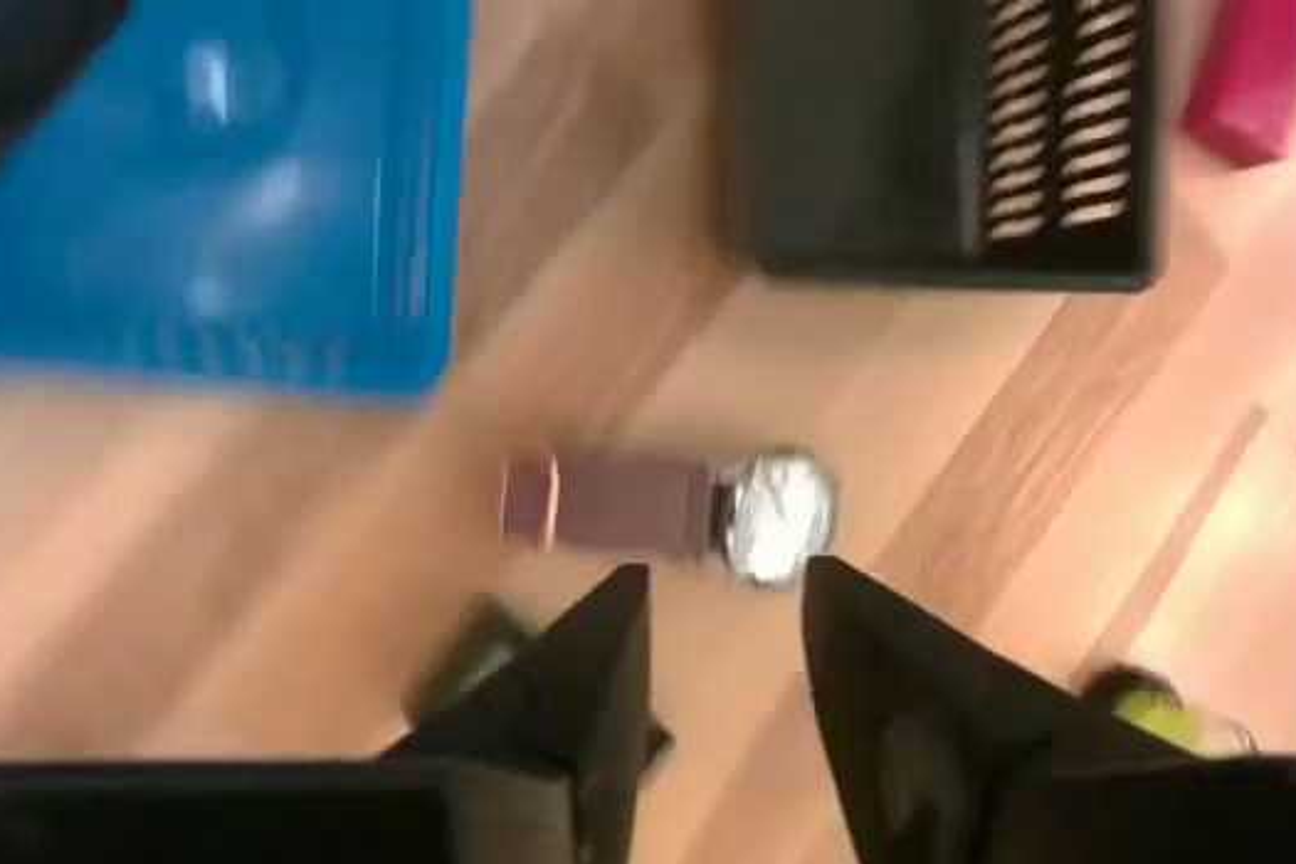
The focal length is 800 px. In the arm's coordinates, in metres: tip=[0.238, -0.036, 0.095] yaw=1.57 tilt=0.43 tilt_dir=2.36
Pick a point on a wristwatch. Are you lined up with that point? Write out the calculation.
Wristwatch: pixel (682, 504)
Where the gripper would land: (583, 509)
Error right in the image ≈ 0.025 m
Error up in the image ≈ 0.001 m
Image right, in the arm's axes = (cos(yaw), sin(yaw)) = (cos(1.57), sin(1.57)) = (0.001, 1.000)
Image up, in the arm's axes = (-sin(yaw), cos(yaw)) = (-1.000, 0.001)
Move = error right * image right + error up * image up = 0.025 * (0.001, 1.000) + 0.001 * (-1.000, 0.001) = (-0.001, 0.025) m
Target = tip + move = (0.238, -0.036) + (-0.001, 0.025) = (0.237, -0.011) m
Distance to move = sqrt((-0.001)^2 + 0.025^2) = 0.025 m
Lined up (within 0.02 m)? 0.025 >= 0.02, so no
